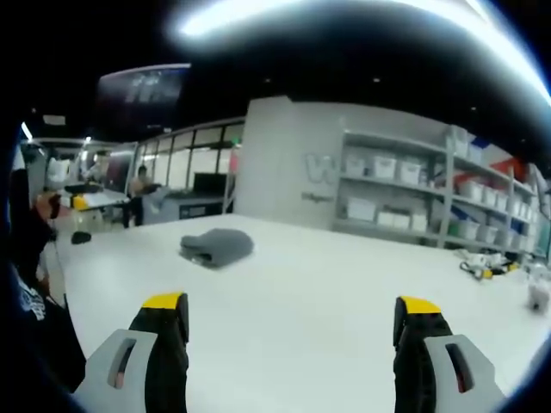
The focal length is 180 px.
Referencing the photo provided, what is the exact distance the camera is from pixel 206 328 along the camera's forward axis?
224 millimetres

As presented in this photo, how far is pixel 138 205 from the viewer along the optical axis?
7.382 feet

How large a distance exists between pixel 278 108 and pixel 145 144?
5342 millimetres

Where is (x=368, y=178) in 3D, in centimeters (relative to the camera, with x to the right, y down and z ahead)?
(93.8, -42.2, 194.7)

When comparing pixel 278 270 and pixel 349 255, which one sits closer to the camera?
pixel 278 270

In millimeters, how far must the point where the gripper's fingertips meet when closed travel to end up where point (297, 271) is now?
385

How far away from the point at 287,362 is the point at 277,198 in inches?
112.23

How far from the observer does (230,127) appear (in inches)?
148.51

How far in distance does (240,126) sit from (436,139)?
12.952ft

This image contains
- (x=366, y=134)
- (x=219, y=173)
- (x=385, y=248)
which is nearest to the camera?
(x=385, y=248)

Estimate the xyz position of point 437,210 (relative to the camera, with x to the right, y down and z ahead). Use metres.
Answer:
(2.372, -0.071, 2.156)

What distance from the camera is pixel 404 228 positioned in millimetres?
2081

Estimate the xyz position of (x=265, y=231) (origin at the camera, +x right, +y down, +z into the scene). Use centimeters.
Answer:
(-11.3, 8.5, 95.5)

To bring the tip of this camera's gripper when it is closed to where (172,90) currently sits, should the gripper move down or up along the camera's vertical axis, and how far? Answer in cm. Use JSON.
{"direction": "up", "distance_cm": 60.9}

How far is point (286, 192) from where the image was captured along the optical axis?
2947 millimetres

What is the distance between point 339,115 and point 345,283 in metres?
2.891

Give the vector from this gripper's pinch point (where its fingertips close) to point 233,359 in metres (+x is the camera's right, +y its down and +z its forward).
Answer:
(-0.081, 0.134, 0.049)

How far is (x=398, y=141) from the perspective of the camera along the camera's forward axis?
6.108ft

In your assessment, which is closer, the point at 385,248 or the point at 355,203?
the point at 385,248

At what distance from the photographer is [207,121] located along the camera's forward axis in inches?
148.10

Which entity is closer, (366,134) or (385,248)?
(385,248)

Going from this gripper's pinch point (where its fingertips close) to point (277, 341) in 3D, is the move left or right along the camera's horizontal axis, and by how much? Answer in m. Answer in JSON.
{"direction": "left", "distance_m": 0.026}

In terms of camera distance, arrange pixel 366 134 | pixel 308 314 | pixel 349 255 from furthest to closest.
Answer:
pixel 366 134
pixel 349 255
pixel 308 314

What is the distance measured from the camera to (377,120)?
239.7cm

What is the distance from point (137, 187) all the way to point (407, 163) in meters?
4.122

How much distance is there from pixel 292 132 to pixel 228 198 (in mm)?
1540

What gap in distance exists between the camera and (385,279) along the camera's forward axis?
472 millimetres
